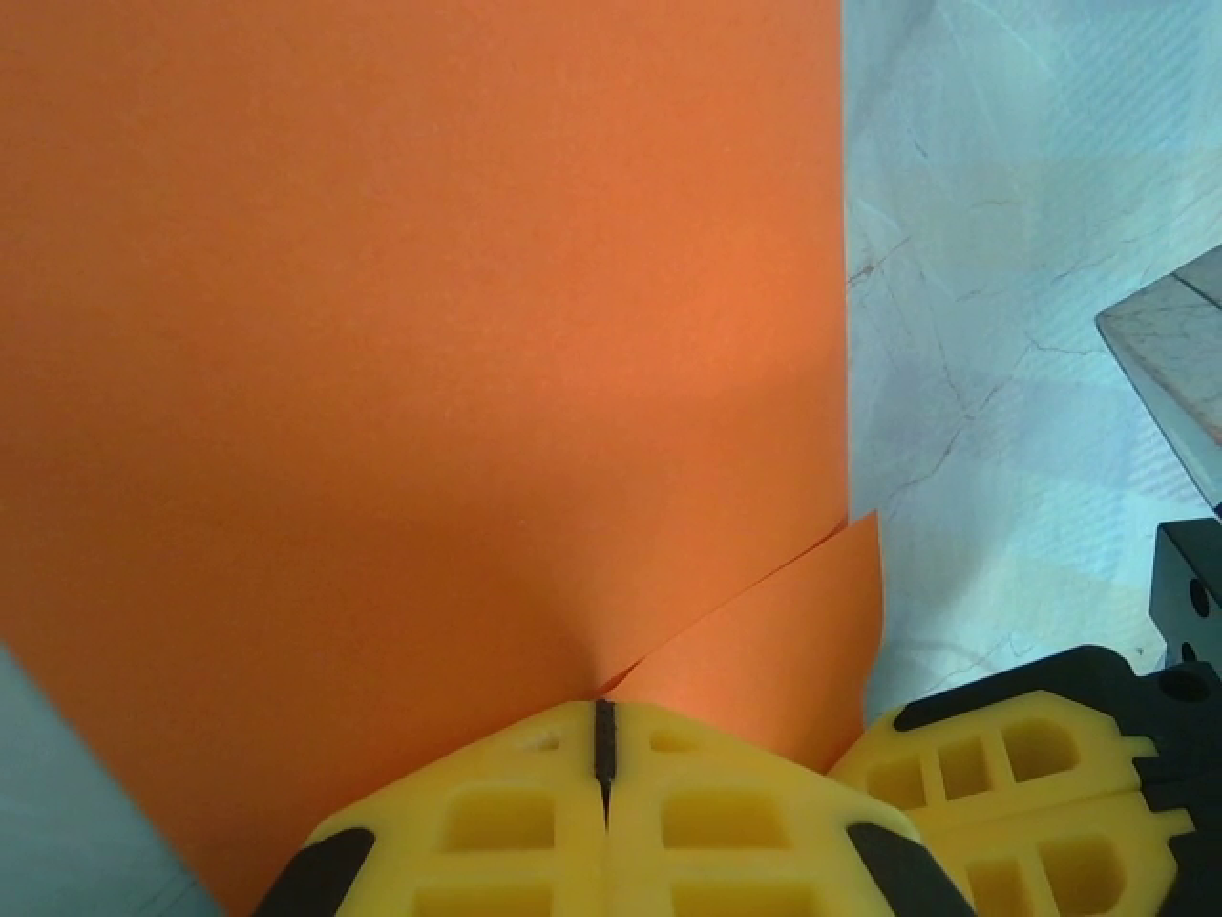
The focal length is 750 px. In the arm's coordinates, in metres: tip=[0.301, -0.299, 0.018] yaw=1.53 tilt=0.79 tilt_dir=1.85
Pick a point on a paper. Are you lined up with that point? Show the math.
Paper: pixel (421, 323)
Where the gripper would land if lowered straight down: (591, 735)
Error right in the image ~ -0.021 m
Error up in the image ~ 0.052 m
Image right, in the arm's axes = (cos(yaw), sin(yaw)) = (cos(1.53), sin(1.53)) = (0.041, 0.999)
Image up, in the arm's axes = (-sin(yaw), cos(yaw)) = (-0.999, 0.041)
Move = error right * image right + error up * image up = -0.021 * (0.041, 0.999) + 0.052 * (-0.999, 0.041) = (-0.053, -0.019) m
Target = tip + move = (0.301, -0.299) + (-0.053, -0.019) = (0.248, -0.318) m
Length of the move = sqrt((-0.053)**2 + (-0.019)**2) = 0.056 m
Lined up (within 0.02 m)? 0.056 >= 0.02, so no
